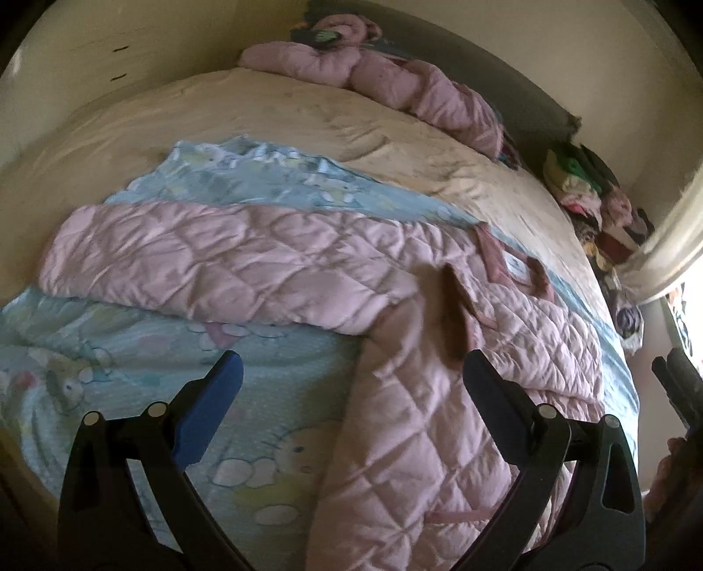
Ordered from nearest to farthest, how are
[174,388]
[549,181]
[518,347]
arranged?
[174,388] → [518,347] → [549,181]

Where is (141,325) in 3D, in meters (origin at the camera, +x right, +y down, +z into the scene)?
(-0.207, 0.045, 0.205)

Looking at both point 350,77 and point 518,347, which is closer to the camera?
point 518,347

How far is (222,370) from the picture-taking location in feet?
0.284

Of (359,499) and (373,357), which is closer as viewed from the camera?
(359,499)

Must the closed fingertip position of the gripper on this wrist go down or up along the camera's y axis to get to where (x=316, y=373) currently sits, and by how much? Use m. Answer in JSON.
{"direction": "down", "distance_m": 0.054}

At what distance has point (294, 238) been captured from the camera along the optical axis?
0.302 metres

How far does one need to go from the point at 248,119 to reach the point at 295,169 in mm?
295

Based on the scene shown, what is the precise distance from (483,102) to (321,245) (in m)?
1.226

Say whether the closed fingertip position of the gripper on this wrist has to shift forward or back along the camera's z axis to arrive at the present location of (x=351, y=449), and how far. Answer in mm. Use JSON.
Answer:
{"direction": "forward", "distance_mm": 54}

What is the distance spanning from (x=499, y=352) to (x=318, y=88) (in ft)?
3.892

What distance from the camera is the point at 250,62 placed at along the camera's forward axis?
0.898m

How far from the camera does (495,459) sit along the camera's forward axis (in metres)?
0.205

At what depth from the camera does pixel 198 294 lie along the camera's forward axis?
22.2cm

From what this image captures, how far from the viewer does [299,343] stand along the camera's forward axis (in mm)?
263

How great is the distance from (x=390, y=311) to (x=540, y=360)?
0.224 metres

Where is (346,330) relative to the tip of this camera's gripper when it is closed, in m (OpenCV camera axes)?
(-0.004, 0.015, 0.135)

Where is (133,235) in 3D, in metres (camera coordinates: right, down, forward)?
(-0.238, -0.049, 0.223)

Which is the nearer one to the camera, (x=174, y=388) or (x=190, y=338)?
(x=174, y=388)

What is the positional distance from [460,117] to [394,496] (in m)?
1.322

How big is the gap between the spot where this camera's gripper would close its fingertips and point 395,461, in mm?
130

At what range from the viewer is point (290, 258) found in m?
0.279

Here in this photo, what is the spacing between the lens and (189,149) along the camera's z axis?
0.370 metres

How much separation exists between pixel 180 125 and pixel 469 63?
1786 millimetres

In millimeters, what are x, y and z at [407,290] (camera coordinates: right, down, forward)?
(66, 12, 310)

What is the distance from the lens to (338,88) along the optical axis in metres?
1.034

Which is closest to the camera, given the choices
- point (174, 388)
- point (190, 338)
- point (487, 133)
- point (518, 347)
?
point (174, 388)
